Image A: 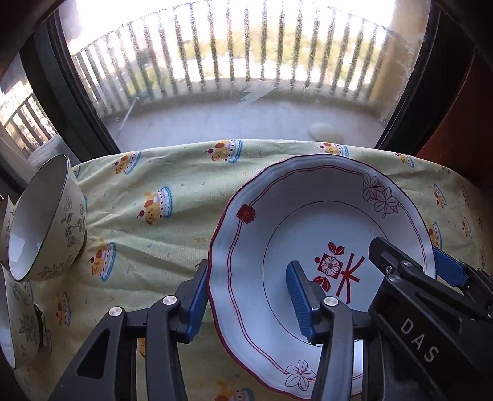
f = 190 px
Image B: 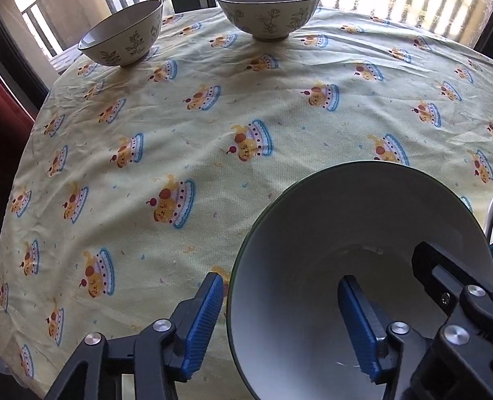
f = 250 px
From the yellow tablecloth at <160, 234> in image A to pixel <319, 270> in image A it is 12.6 centimetres.
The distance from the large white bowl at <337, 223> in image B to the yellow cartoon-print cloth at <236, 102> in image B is 15.5 centimetres.
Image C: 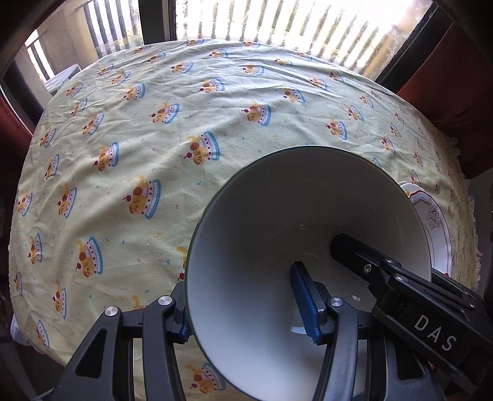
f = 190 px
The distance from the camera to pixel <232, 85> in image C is 21.7 centimetres.
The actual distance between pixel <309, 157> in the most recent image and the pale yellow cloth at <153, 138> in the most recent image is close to 17.0 centimetres.
